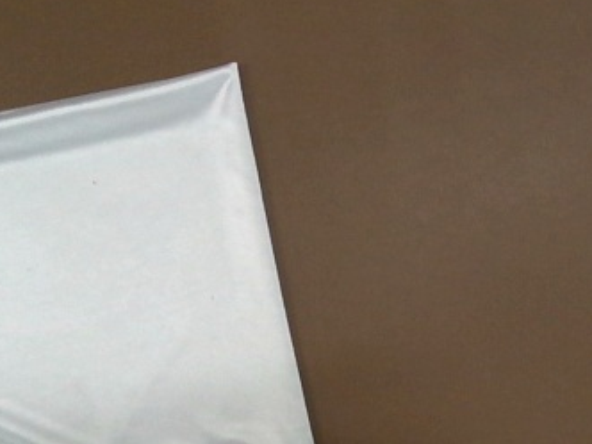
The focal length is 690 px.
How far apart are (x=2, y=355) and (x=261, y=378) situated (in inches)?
9.47

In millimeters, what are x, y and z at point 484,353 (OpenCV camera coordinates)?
(170, 119, 601)

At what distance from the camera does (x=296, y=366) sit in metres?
0.62

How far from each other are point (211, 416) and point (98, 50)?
1.133 feet

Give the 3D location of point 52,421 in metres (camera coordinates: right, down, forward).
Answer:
(-0.224, 0.186, 0.655)

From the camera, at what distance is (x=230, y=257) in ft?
2.10

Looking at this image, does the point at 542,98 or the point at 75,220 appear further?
the point at 75,220

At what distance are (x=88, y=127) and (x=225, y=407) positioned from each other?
11.09 inches

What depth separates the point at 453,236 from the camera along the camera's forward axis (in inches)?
24.08

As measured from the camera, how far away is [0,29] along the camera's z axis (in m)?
0.68

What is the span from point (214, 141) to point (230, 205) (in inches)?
2.32

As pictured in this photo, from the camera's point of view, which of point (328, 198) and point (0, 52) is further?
point (0, 52)

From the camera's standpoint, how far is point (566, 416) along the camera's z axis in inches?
23.08

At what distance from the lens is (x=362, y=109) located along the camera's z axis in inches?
24.82

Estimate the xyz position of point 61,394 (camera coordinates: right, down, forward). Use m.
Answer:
(-0.215, 0.161, 0.655)

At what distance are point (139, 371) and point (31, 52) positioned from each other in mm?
304

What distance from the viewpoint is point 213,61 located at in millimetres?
654

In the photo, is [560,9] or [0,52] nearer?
[560,9]

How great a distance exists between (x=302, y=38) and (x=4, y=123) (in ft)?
0.92

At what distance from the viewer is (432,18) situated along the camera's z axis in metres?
0.63

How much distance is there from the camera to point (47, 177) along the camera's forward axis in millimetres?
668
